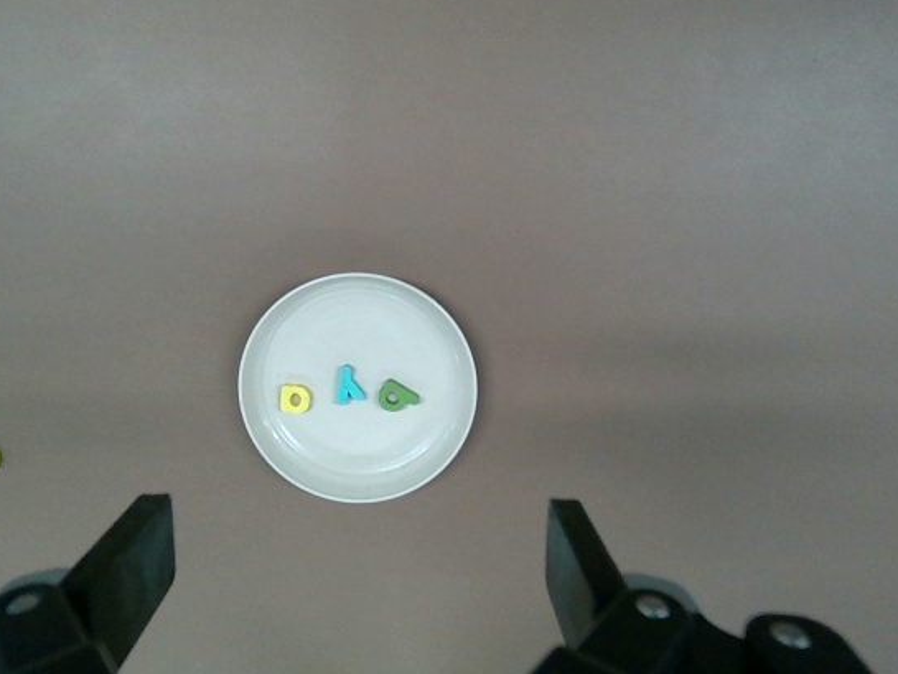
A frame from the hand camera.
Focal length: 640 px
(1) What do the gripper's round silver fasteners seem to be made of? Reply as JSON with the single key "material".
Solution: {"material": "metal"}
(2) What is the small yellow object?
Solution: A toy letter D
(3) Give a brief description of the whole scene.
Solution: A round, pale plate sits on a plain brownish-grey surface with three small coloured letter shapes on it: one yellow, one blue and one green. Two dark gripper fingers reach in from the bottom corners, and a tiny bit of something yellowish shows at the left edge.
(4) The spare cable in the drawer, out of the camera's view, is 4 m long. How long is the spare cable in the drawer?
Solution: The spare cable in the drawer is 4 m long.
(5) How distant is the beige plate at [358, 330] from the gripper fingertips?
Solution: approx. 38.1 centimetres
